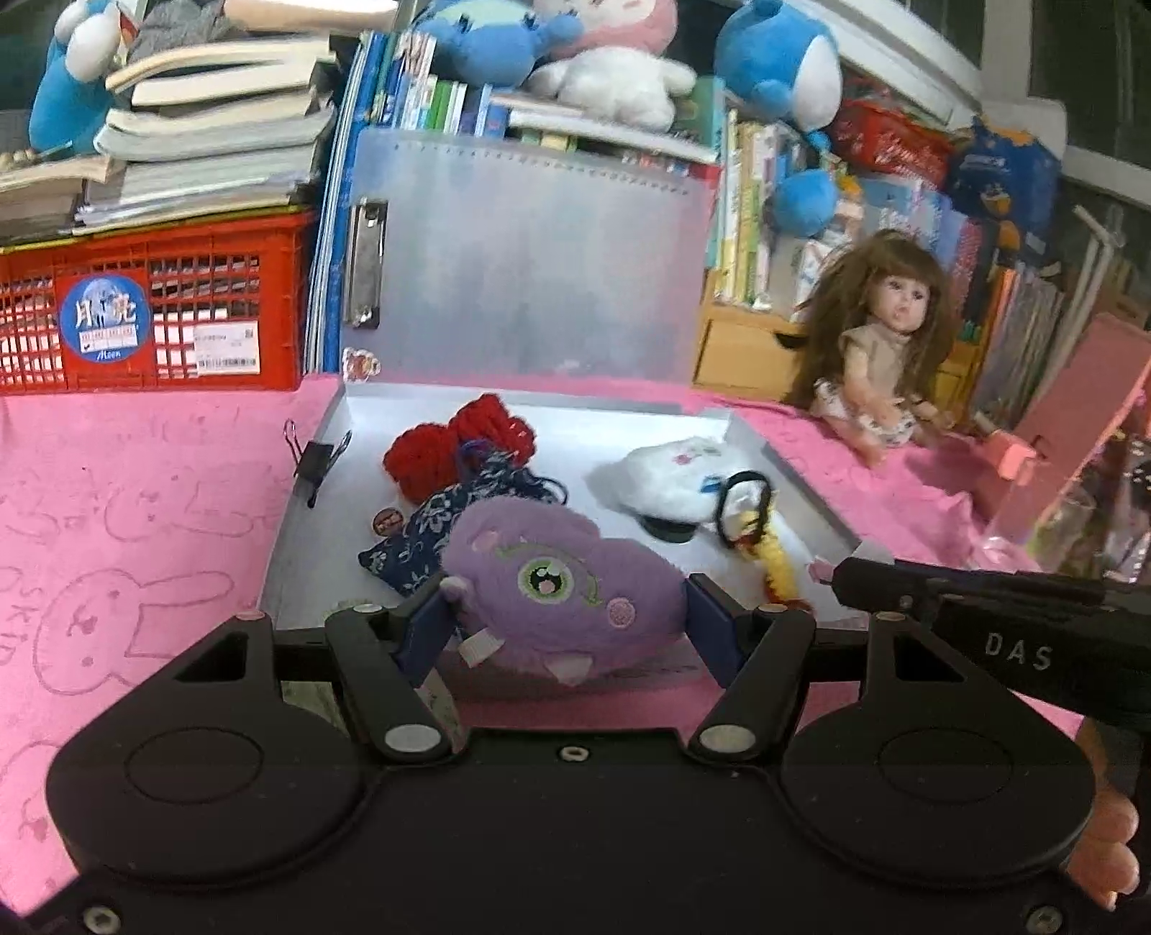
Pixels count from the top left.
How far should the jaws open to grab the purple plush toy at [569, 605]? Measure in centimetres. To fit around the purple plush toy at [569, 605], the fingers should spread 4.6 cm.
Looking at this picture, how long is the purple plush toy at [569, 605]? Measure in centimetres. The span of the purple plush toy at [569, 605] along its longest direction is 6.5 cm.
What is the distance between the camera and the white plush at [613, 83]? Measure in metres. The range from the camera to the white plush at [613, 83] is 0.428 m.
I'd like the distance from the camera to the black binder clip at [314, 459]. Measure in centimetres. The black binder clip at [314, 459] has a depth from the camera of 25.3 cm.
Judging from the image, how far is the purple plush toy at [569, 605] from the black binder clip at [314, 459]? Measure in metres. The distance separating the purple plush toy at [569, 605] and the black binder clip at [314, 459] is roughly 0.182 m.
